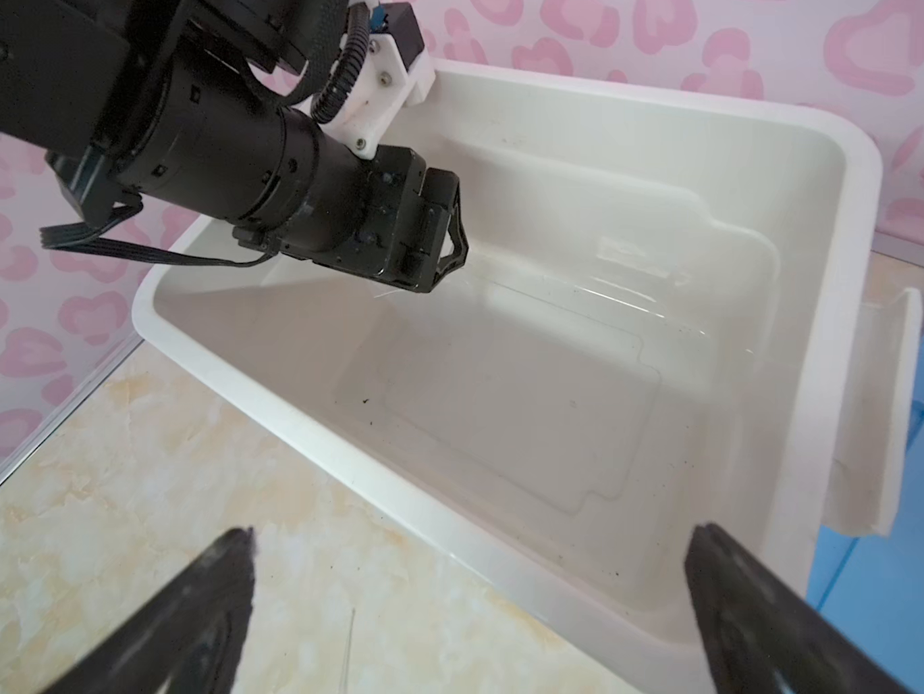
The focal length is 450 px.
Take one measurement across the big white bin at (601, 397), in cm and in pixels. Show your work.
Actual size ≈ 23.6 cm
Opposite edges: (421, 537), (733, 98)
Apparent size = √((733 - 421)² + (537 - 98)²) = 539 px
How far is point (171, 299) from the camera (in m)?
0.260
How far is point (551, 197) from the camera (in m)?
0.328
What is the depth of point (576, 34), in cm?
42.1
